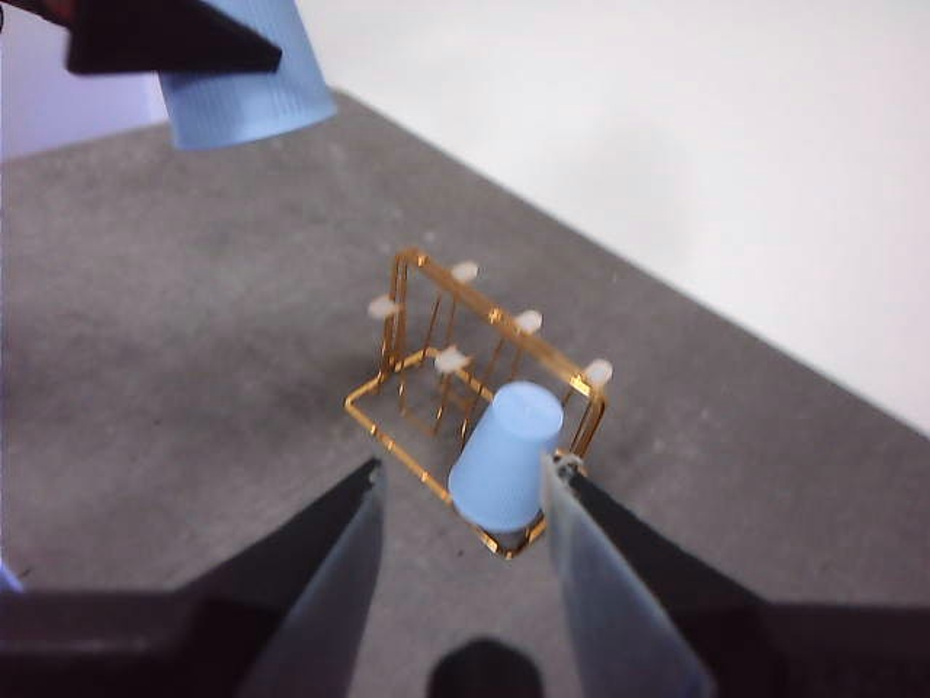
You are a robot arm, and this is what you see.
Operator: Find the left/right offset of the blue cup at pixel 496,473 relative to the tips of the gripper. In millimetres, please.
Robot: right: 16 millimeters
Operator: So how far away from us is the blue cup at pixel 496,473 in this picture? In millimetres, please.
Robot: 499 millimeters
